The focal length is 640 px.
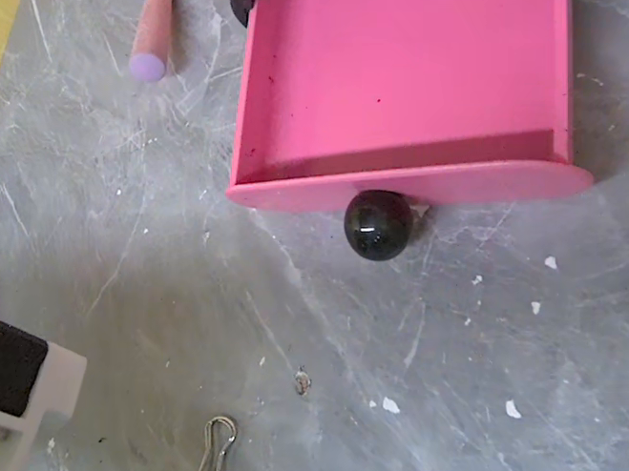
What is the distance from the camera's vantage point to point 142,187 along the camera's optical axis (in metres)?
0.451

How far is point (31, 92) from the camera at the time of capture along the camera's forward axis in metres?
0.591

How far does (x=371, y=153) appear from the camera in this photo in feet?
1.060

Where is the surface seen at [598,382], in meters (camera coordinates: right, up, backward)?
(0.104, -0.049, -0.249)

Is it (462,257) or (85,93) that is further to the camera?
(85,93)

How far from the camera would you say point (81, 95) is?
0.536m

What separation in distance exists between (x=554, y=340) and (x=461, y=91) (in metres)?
0.110

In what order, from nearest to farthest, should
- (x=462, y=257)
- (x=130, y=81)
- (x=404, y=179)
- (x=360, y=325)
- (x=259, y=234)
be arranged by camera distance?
(x=404, y=179) → (x=462, y=257) → (x=360, y=325) → (x=259, y=234) → (x=130, y=81)

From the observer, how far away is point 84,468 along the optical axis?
41.0 cm

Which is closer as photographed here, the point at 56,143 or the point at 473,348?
the point at 473,348

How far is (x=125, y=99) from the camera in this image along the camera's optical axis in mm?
494

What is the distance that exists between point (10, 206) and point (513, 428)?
0.466m

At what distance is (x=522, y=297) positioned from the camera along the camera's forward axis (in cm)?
27.2

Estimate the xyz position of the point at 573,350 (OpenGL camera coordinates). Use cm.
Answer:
(9.8, -3.9, -25.7)

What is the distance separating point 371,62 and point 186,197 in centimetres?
15.4

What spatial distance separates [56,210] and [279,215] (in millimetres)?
238

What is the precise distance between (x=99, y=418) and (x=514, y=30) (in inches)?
12.71

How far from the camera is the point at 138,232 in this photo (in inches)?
17.30

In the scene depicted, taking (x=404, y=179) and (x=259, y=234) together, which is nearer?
(x=404, y=179)

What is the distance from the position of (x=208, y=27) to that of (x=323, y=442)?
0.920 feet

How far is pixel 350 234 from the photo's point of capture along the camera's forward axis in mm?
290

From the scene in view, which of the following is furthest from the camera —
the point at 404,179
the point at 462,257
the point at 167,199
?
the point at 167,199

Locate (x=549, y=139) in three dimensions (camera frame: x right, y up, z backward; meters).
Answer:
(0.097, 0.039, -0.269)
